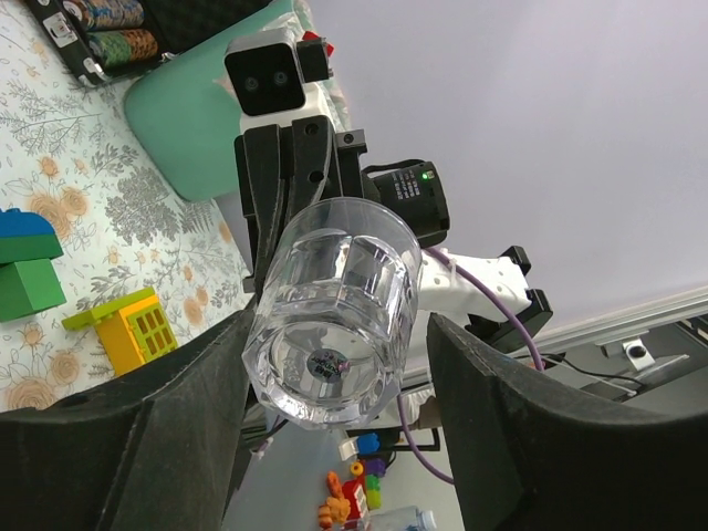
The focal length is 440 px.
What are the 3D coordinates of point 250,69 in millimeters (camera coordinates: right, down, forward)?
(-55, -117, 252)

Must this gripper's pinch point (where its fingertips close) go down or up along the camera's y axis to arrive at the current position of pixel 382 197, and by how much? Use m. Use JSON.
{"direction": "up", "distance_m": 0.071}

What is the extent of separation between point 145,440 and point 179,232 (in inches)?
23.15

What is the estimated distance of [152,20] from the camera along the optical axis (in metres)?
0.643

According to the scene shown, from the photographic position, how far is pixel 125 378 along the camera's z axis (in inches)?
3.44

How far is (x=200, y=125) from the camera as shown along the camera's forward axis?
0.568 meters

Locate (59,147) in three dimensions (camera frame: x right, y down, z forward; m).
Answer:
(-0.293, -0.125, 0.440)

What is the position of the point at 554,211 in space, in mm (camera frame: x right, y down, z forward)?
(387, -107, 796)

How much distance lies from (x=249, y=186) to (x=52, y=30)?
396 millimetres

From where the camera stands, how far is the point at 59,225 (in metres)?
0.407

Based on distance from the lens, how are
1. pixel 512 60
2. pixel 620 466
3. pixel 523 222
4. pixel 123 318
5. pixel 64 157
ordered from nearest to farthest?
pixel 620 466 < pixel 123 318 < pixel 64 157 < pixel 512 60 < pixel 523 222

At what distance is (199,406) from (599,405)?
0.251ft

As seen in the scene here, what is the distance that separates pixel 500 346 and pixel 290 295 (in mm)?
459

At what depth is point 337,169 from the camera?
0.812 feet

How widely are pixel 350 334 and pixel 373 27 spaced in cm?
72.9

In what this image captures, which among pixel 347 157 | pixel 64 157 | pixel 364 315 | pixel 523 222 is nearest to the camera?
pixel 364 315

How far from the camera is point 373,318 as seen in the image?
0.126 meters

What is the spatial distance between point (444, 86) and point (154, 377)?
2.492 ft

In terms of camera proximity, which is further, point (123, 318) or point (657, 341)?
point (657, 341)

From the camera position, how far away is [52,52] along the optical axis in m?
0.475

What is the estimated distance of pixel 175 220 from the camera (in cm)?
61.1

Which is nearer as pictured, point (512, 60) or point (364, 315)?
point (364, 315)

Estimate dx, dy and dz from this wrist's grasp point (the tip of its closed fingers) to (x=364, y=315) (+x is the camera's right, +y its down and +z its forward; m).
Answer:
(0.007, -0.005, -0.026)

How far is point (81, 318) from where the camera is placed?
372 millimetres

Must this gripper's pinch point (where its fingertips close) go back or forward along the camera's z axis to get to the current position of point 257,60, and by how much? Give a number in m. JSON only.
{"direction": "forward", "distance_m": 0.099}

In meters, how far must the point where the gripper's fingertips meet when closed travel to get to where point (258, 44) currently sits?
0.180

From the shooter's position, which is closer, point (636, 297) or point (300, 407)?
point (300, 407)
